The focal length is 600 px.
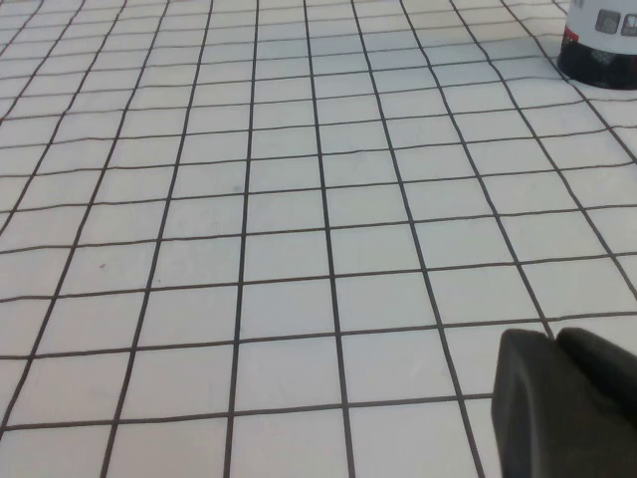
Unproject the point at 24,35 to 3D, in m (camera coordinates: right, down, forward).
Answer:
(-0.293, -0.216, 0.619)

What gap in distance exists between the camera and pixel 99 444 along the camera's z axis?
0.833 ft

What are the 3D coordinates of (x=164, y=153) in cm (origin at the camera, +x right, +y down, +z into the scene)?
(-10.4, -6.6, 42.6)

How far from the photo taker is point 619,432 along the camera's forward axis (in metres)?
0.076

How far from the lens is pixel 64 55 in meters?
0.573

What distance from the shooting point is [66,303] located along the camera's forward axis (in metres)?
0.319

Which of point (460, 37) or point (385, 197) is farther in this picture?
point (460, 37)

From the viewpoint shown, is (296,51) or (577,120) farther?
(296,51)

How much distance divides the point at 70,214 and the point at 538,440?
0.353 metres

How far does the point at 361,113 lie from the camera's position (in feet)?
1.478

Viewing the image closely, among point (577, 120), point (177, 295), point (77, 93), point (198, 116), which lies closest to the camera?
point (177, 295)

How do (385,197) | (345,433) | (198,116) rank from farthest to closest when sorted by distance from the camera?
(198,116) → (385,197) → (345,433)

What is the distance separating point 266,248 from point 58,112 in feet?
0.826

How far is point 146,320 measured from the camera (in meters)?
0.305

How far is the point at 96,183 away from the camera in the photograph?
1.323 feet

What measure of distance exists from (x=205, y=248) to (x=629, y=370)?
274mm

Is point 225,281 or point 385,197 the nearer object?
point 225,281

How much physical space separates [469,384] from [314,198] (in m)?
0.158

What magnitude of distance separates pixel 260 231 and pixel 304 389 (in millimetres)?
116

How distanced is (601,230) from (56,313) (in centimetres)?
29.4

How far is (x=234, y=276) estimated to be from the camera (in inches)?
12.81

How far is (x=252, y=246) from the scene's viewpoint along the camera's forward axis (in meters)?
0.343

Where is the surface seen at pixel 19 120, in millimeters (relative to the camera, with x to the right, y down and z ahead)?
(-230, -99, 478)
